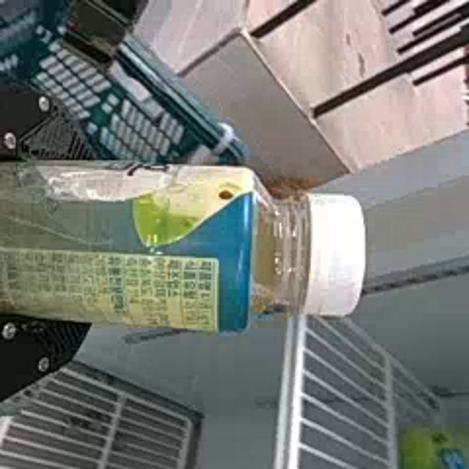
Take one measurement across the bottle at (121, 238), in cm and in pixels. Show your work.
Actual size ≈ 5.1 cm
Opposite edges: (118, 323), (125, 163)
Size in the image = sqrt((125 - 118)^2 + (323 - 163)^2) = 160 px
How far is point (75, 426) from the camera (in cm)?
65.2
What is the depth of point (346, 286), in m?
0.13
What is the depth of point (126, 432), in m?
0.71
